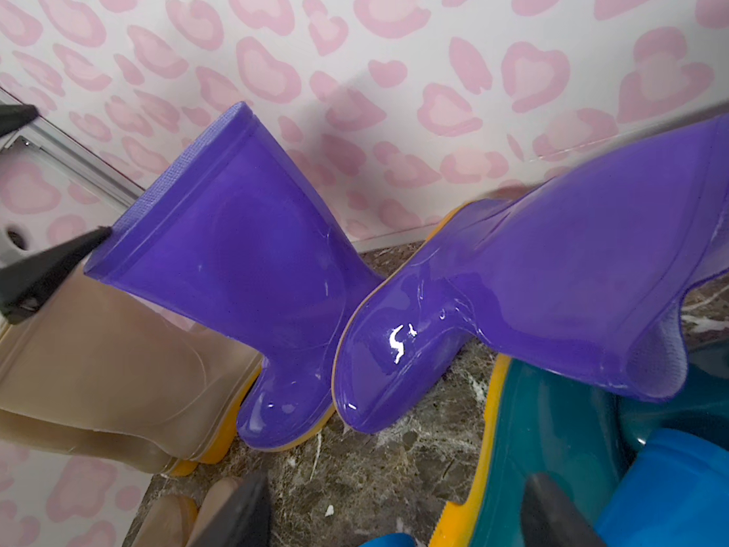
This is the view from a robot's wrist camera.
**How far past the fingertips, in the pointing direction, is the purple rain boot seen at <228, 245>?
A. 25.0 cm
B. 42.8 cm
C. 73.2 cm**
A. 25.0 cm

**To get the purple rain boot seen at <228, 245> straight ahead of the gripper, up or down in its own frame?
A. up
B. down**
B. down

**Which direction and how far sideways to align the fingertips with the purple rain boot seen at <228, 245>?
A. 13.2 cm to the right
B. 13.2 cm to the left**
B. 13.2 cm to the left

